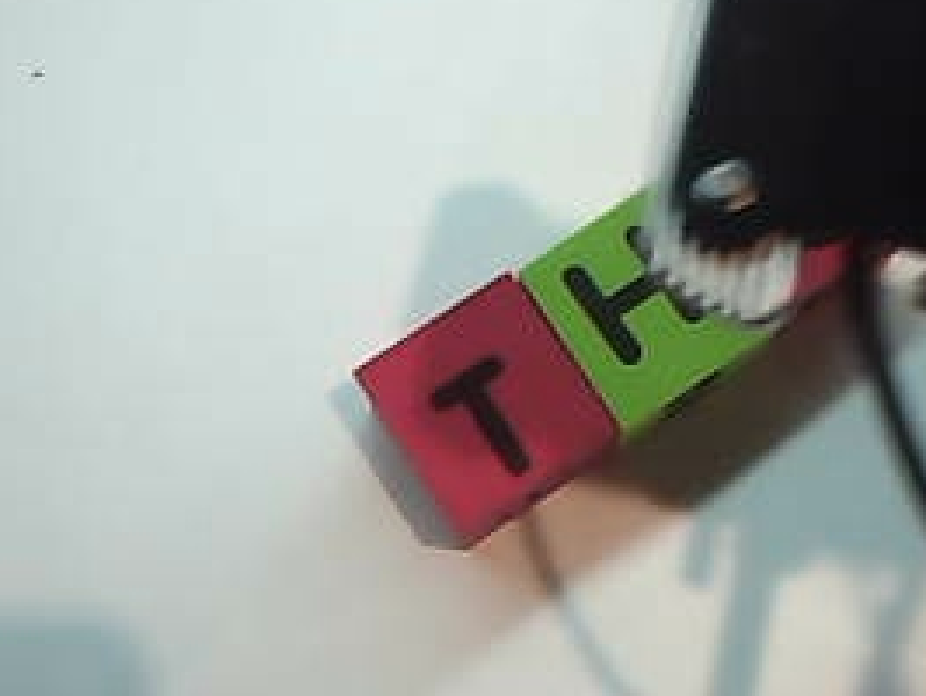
how wide the red block at pixel column 478, row 394 is? No need to be exact. approximately 5 centimetres
